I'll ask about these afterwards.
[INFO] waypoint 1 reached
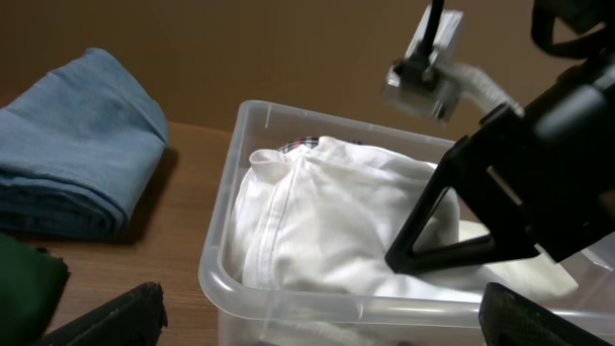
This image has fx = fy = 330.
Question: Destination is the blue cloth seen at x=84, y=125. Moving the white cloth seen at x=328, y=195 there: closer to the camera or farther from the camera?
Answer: Farther

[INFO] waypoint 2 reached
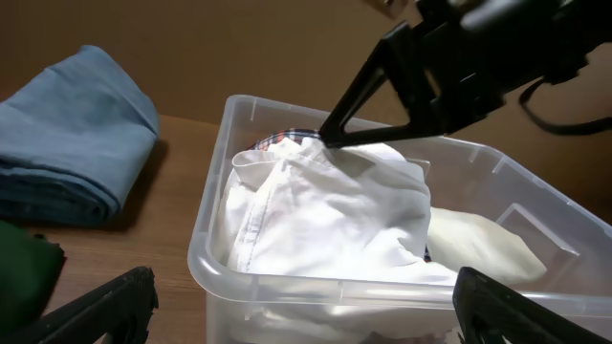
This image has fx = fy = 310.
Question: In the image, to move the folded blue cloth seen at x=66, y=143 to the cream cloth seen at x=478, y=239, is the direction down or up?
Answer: Down

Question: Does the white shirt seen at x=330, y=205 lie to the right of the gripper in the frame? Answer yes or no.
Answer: Yes

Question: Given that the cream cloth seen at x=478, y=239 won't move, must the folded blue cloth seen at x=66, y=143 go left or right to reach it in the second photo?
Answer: Right

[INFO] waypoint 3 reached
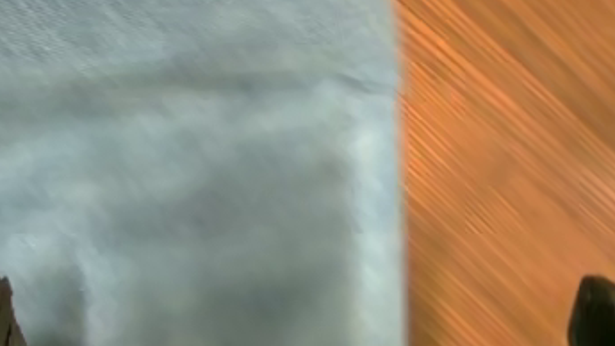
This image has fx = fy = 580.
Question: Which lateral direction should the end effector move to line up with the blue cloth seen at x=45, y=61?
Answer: Left

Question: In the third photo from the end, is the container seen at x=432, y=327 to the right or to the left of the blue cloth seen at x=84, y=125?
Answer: Right

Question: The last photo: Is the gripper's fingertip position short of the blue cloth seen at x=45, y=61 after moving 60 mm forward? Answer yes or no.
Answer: Yes

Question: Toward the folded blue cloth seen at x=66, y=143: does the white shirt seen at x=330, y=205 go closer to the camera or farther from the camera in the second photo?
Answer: Farther

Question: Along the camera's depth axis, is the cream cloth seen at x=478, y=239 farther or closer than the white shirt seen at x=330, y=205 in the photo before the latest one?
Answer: Farther

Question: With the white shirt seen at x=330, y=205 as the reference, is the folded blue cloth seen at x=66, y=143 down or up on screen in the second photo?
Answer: Up

